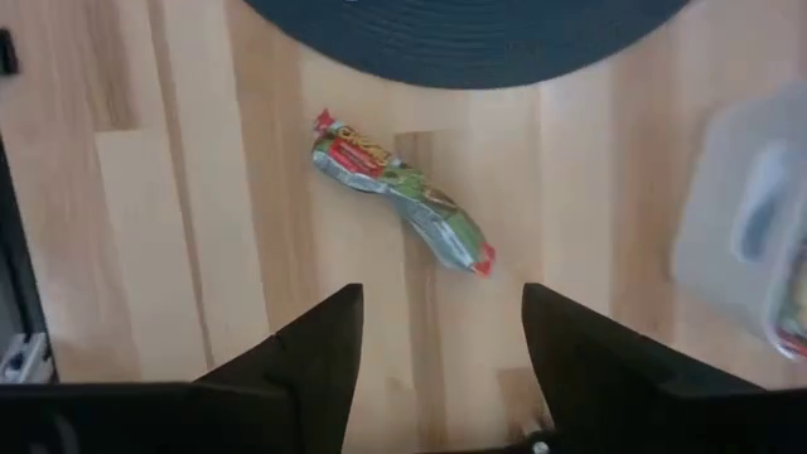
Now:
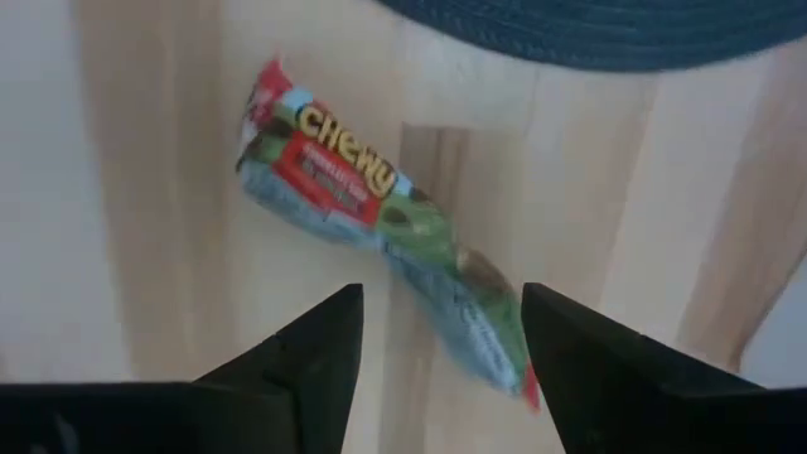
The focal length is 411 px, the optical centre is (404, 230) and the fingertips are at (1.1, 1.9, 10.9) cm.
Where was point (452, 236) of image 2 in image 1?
[420, 181]
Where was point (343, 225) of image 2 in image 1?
[362, 179]
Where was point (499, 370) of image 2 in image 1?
[462, 256]
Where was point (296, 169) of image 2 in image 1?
[339, 154]
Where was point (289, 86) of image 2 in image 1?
[332, 121]
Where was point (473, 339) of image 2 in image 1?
[445, 243]
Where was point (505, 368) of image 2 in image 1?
[464, 254]
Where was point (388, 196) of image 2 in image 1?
[388, 166]
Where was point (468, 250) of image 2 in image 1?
[431, 189]
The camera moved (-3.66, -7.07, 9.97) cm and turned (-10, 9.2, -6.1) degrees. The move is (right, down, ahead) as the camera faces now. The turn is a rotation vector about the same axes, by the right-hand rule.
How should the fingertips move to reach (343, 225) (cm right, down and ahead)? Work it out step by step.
Same point in image 1: (362, 179)
Lens distortion: small
With the camera's turn undone = (362, 179) rotated by (10, -9.2, 6.1) degrees = (301, 93)
Shift in y = 93 − 225 = -132 px
Pixels from centre = 93 − 230 = -137 px
Depth = (focal length × move down − pixels from centre × move ahead) ÷ shift = (411 × (-7.07) − (-137) × 9.97) ÷ (-132) = (-2905.77 − (-1365.89)) ÷ (-132) = -1539.88 ÷ (-132) = 11.7 cm
Right of the camera = (x − centre x) × depth ÷ focal length = (343 − 404) × 11.7 ÷ 411 = -1.7 cm
Down from the camera = (y − centre y) × depth ÷ focal length = (225 − 230) × 11.7 ÷ 411 = -0.1 cm
Offset = (right, down, depth) − fingertips = (-1.7, -0.1, 11.7) − (1.1, 1.9, 10.9) = (-2.8, -2.0, 0.8) cm
Is that point where the fingertips would close? maybe
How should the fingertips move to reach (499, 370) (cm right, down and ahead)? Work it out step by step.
Same point in image 1: (462, 256)
Lens distortion: small
With the camera's turn undone = (462, 256) rotated by (10, -9.2, 6.1) degrees = (396, 187)
Shift in y = 187 − 370 = -183 px
Pixels from centre = 187 − 230 = -43 px
Depth = (focal length × move down − pixels from centre × move ahead) ÷ shift = (411 × (-7.07) − (-43) × 9.97) ÷ (-183) = (-2905.77 − (-428.71)) ÷ (-183) = -2477.06 ÷ (-183) = 13.5 cm
Right of the camera = (x − centre x) × depth ÷ focal length = (499 − 404) × 13.5 ÷ 411 = 3.1 cm
Down from the camera = (y − centre y) × depth ÷ focal length = (370 − 230) × 13.5 ÷ 411 = 4.6 cm
Offset = (right, down, depth) − fingertips = (3.1, 4.6, 13.5) − (1.1, 1.9, 10.9) = (2.0, 2.7, 2.6) cm
Is that point where the fingertips would close? no
